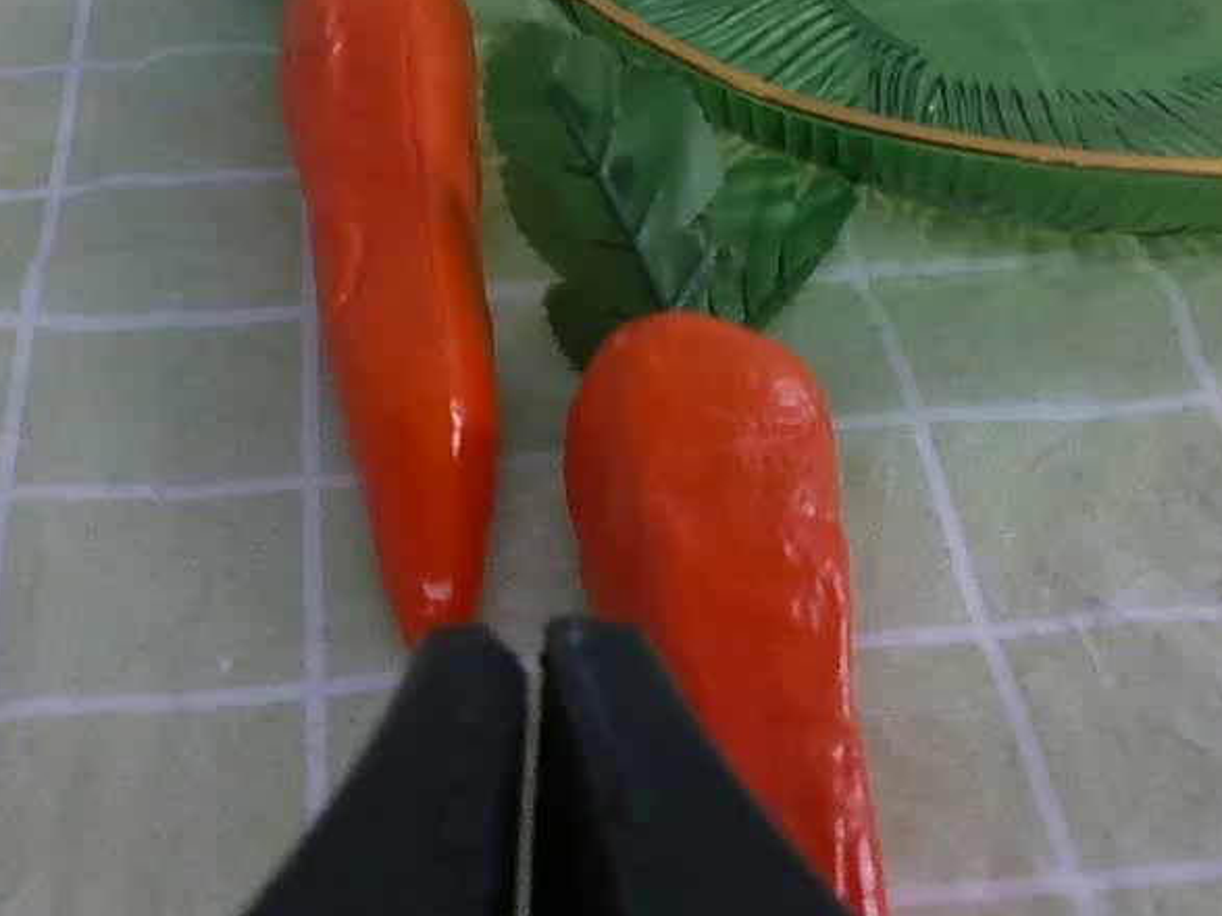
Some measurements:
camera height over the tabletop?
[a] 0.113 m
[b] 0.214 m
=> b
